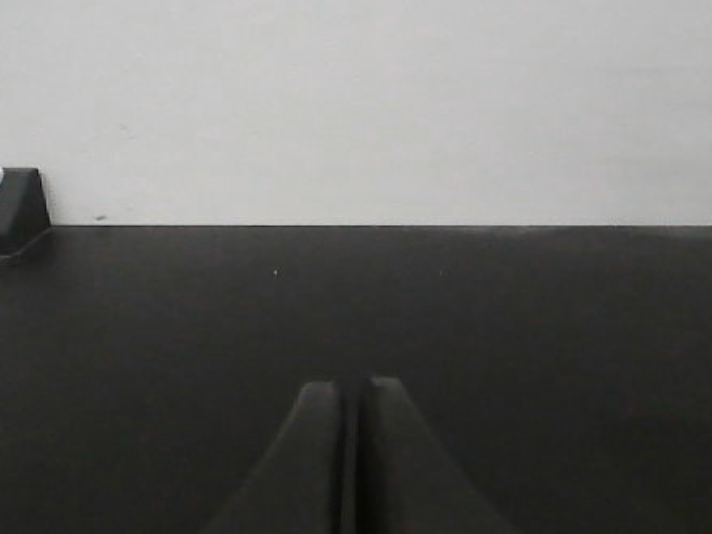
Q1. please estimate depth for the point at (x=703, y=56)
(Unit: millimetres)
A1. ~781 mm

Q2. What's the depth of the point at (x=116, y=280) in this frame in millimetres?
A2. ~756 mm

Q3. Are the camera and the point at (x=183, y=466) separated by more than 200 mm?
A3. yes

Q4. Need the farther of the point at (x=685, y=293) and the point at (x=58, y=149) from the camera.
A4. the point at (x=58, y=149)

Q5. How far into the scene is the point at (x=130, y=56), counting from the camera in millimetres?
A5. ~813 mm

